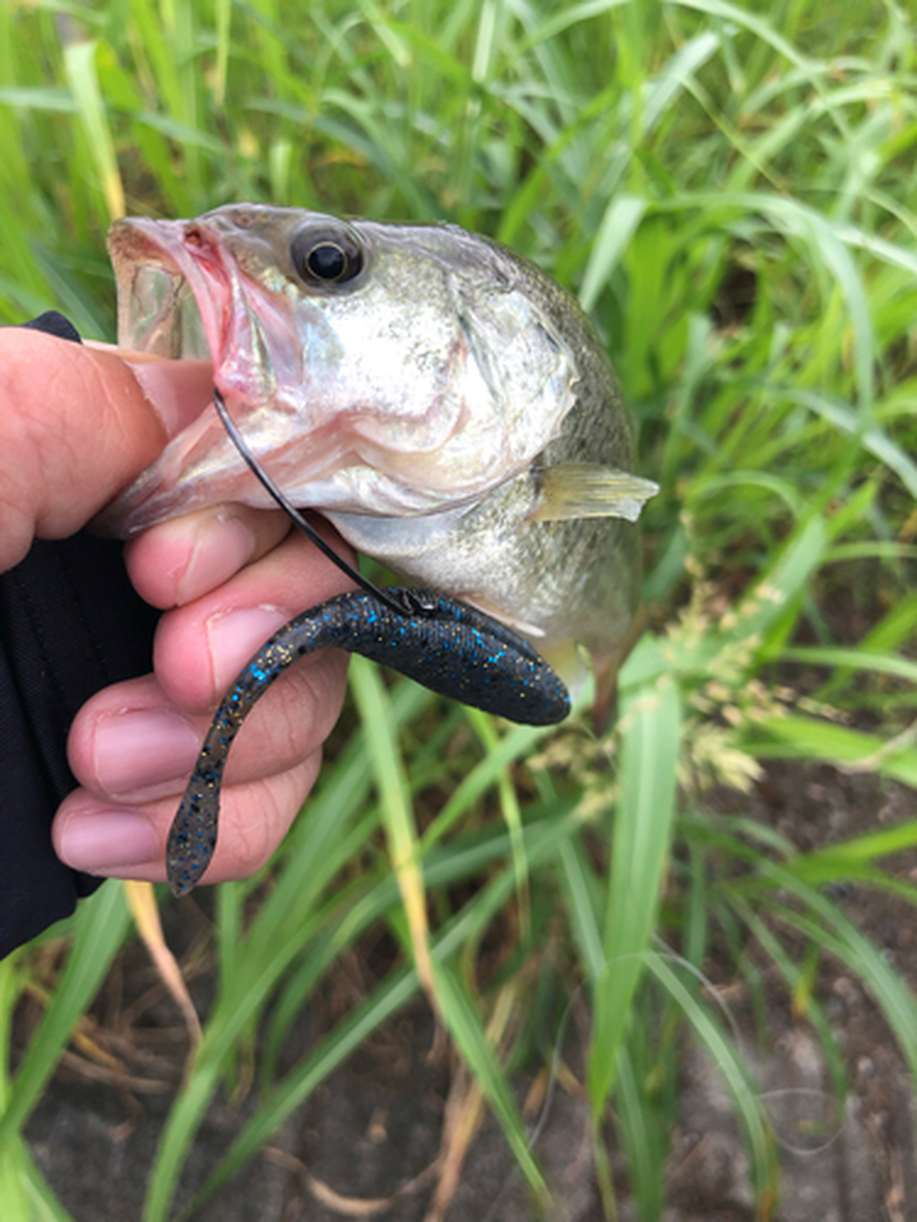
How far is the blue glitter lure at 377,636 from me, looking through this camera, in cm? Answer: roughly 15.7 centimetres
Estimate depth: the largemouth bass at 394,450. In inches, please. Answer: roughly 6.1 inches
